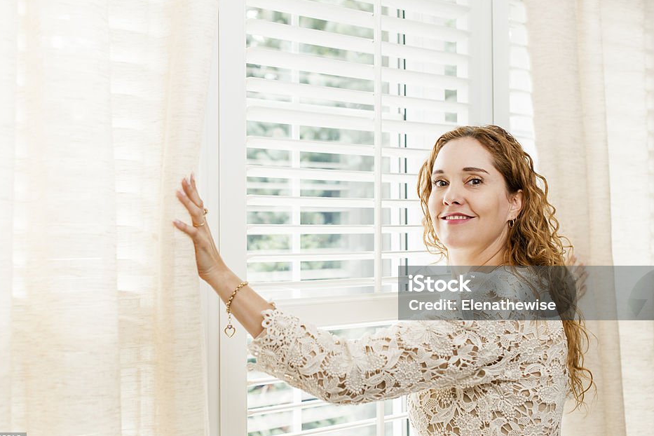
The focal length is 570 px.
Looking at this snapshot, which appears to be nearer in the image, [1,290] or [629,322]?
[1,290]

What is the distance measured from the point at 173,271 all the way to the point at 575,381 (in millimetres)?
983

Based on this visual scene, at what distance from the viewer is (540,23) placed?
1502 millimetres

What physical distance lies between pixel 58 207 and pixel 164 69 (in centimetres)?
31

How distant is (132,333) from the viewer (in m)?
1.00

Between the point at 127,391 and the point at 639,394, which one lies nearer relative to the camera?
the point at 127,391

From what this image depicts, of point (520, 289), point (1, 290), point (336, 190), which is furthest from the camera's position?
point (336, 190)

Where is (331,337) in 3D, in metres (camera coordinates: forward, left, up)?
(1.06, -0.01, -0.22)

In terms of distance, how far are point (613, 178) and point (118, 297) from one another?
54.2 inches

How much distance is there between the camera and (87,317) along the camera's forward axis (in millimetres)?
884

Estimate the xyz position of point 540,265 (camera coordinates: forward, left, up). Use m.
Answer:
(1.30, -0.49, -0.11)

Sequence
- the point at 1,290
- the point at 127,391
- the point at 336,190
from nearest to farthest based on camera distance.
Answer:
the point at 1,290 < the point at 127,391 < the point at 336,190

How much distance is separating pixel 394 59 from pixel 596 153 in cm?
61

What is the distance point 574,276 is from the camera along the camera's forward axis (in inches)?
58.7

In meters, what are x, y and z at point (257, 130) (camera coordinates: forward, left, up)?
(1.49, 0.18, 0.23)

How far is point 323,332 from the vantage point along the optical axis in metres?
1.06

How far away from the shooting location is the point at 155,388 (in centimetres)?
101

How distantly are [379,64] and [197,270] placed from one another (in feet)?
2.26

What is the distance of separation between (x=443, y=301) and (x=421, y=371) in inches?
10.7

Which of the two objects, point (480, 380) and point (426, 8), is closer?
point (480, 380)

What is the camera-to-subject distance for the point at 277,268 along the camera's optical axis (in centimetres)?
137

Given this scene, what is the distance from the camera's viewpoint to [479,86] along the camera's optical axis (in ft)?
5.27

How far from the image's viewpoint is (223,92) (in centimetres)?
118
